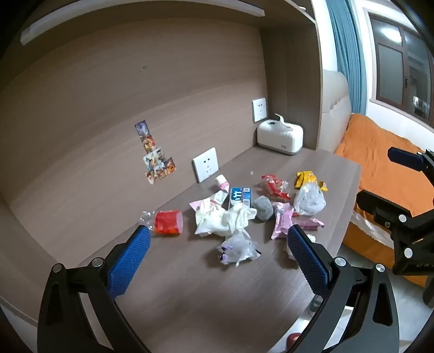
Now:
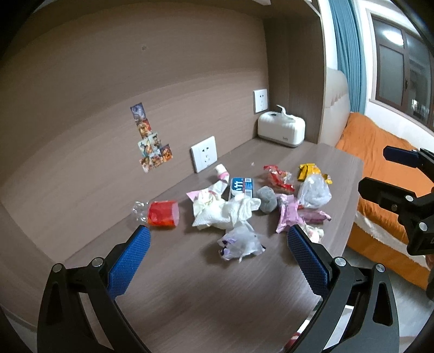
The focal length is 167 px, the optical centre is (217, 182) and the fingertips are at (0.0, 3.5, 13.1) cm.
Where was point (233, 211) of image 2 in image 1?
[231, 220]
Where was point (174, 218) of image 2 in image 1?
[178, 226]
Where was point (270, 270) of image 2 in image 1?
[265, 273]
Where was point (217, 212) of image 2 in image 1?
[217, 221]
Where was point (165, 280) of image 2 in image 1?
[169, 283]
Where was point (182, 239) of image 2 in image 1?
[186, 246]
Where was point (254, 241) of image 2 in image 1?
[249, 248]
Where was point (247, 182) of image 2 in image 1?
[246, 192]
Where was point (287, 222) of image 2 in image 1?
[282, 229]
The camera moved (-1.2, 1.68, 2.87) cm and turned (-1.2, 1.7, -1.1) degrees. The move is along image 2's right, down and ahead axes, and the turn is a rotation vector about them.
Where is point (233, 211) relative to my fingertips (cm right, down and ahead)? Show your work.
In image 1: (231, 220)
Lens distortion: small
With the camera's turn undone = (231, 220) rotated by (1.2, -1.7, 1.1) degrees = (225, 216)
Shift in x = 225 − 233 = -8 px, too small to triangulate
Depth by eye ≈ 29.1 cm
Right of the camera = (x − centre x) × depth / focal length = (233 − 217) × 29.1 / 167 = 2.8 cm
Down from the camera = (y − centre y) × depth / focal length = (211 − 182) × 29.1 / 167 = 5.1 cm
Offset = (right, down, depth) − fingertips = (2.8, 5.1, 29.1) − (0.0, 3.5, 13.1) = (2.8, 1.6, 16.0) cm
Would closing now pinch that exact spot? no
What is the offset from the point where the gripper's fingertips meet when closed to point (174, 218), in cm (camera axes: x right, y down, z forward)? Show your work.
In image 1: (178, 226)
Lens distortion: small
With the camera's turn undone = (178, 226) rotated by (1.2, -1.7, 1.1) degrees = (172, 222)
Shift in y = 222 − 218 = 4 px, too small to triangulate
Depth by eye ≈ 32.7 cm
Right of the camera ≈ -8.8 cm
Down from the camera ≈ 7.4 cm
Offset = (right, down, depth) − fingertips = (-8.8, 7.4, 32.7) − (0.0, 3.5, 13.1) = (-8.8, 3.9, 19.6) cm
Would closing now pinch that exact spot? no
